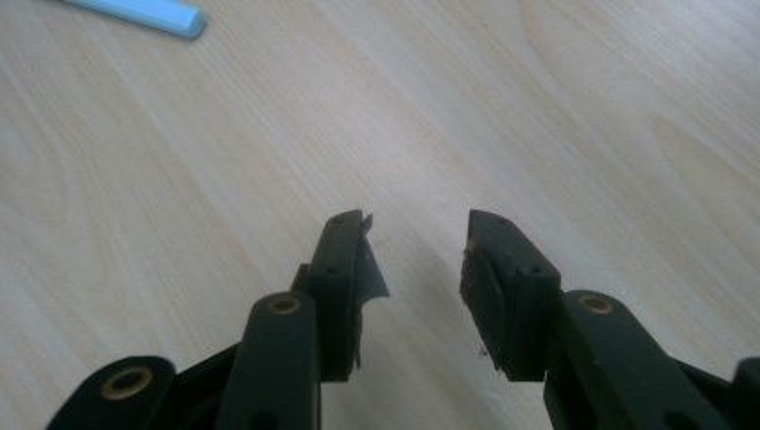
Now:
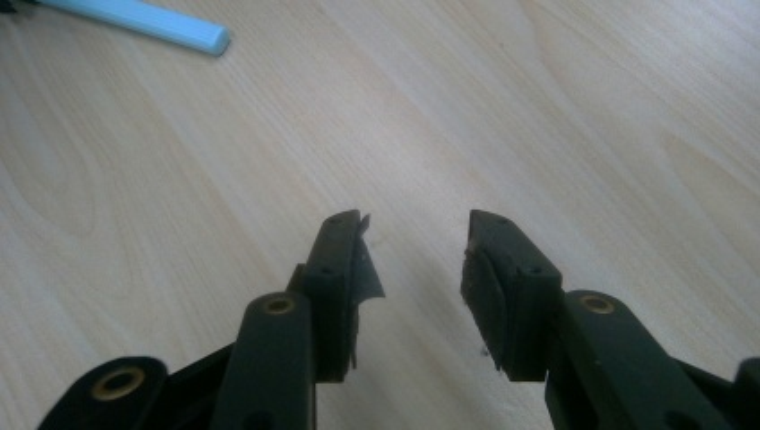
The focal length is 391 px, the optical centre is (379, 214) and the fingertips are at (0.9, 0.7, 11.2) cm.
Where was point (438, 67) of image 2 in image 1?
[421, 49]
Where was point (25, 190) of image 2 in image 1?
out of view
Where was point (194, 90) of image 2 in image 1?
[169, 75]
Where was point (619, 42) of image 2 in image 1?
[606, 22]
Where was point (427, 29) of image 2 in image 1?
[410, 10]
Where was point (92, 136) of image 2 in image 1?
[61, 123]
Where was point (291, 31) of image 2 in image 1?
[269, 13]
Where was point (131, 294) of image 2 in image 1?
[105, 286]
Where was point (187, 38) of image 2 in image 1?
[159, 20]
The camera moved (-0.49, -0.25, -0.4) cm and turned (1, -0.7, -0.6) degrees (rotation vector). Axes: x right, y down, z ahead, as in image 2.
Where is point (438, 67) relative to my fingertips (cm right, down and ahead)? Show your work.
In image 1: (421, 49)
Lens distortion: small
With the camera's turn undone = (421, 49) rotated by (-1, 0.7, 0.6) degrees = (427, 57)
Disparity in x = 427 − 438 = -11 px
Pixels from centre = 427 − 379 = 48 px
Depth = (focal length × move right − pixels from centre × move ahead) / disparity = (391 × (-0.49) − 48 × (-0.4)) / (-11) = (-191.59 − (-19.2)) / (-11) = -172.39 / (-11) = 15.7 cm
Right of the camera = (x − centre x) × depth / focal length = (438 − 379) × 15.7 / 391 = 2.4 cm
Down from the camera = (y − centre y) × depth / focal length = (67 − 214) × 15.7 / 391 = -5.9 cm
From the fingertips = (right, down, depth) − fingertips = (2.4, -5.9, 15.7) − (0.9, 0.7, 11.2) = (1.5, -6.6, 4.5) cm
Would closing now pinch that exact spot? no
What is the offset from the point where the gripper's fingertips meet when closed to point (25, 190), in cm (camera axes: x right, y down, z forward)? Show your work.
In image 1: out of view, so can't triangulate
Depth ≈ 15.3 cm
Right of the camera ≈ -14.0 cm
Down from the camera ≈ -0.9 cm
From the fingertips = (right, down, depth) − fingertips = (-14.0, -0.9, 15.3) − (0.9, 0.7, 11.2) = (-14.9, -1.6, 4.1) cm
Would closing now pinch that exact spot? no
